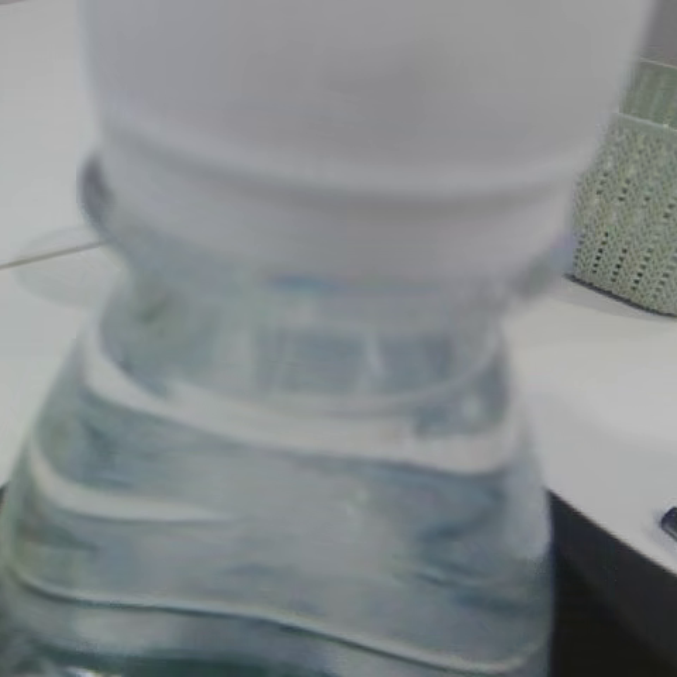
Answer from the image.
Measure the gap from the fingertips to the green basket @ [641, 215]. Tell me briefly. About 29.8 centimetres.
From the wrist camera view, how far is the bottle @ [339, 461] from the fingertips? Tell me briefly. About 13.0 centimetres straight-line.
